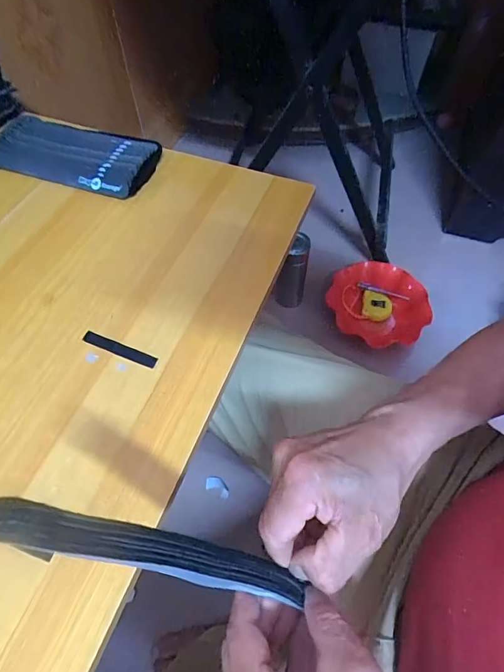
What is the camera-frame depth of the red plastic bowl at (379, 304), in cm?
93.3
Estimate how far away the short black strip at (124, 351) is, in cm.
34.8
